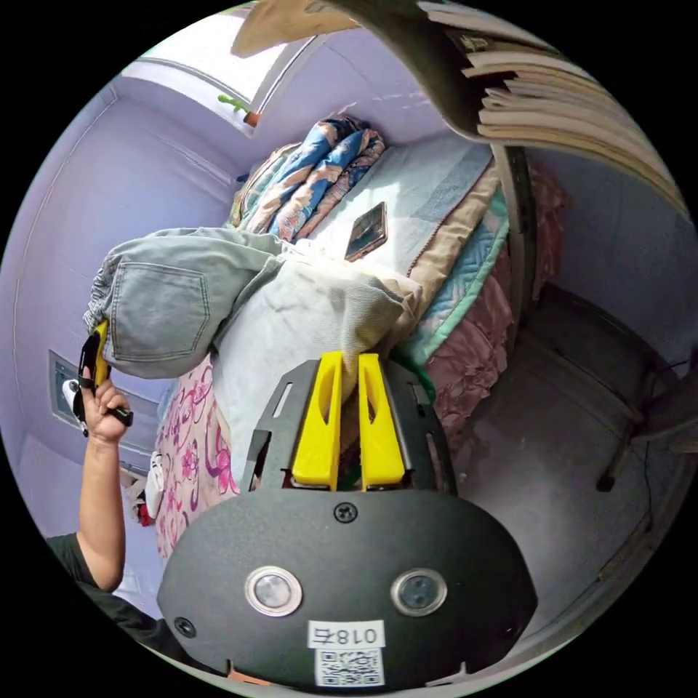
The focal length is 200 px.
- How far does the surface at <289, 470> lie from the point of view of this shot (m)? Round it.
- about 0.06 m
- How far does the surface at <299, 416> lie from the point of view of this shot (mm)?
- about 78 mm
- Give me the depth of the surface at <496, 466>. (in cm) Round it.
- about 48 cm
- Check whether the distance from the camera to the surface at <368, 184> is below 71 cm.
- yep
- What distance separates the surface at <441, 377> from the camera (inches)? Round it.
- about 11 in
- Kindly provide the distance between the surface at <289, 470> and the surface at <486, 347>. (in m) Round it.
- about 0.36 m
